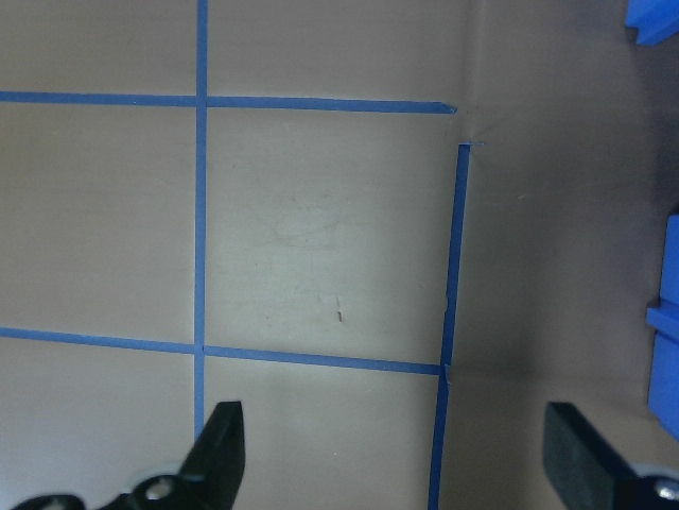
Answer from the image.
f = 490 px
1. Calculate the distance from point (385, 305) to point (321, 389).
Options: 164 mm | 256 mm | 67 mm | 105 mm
105 mm
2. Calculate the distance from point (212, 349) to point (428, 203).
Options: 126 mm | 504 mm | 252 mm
252 mm
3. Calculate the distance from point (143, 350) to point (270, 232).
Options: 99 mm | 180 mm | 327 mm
180 mm
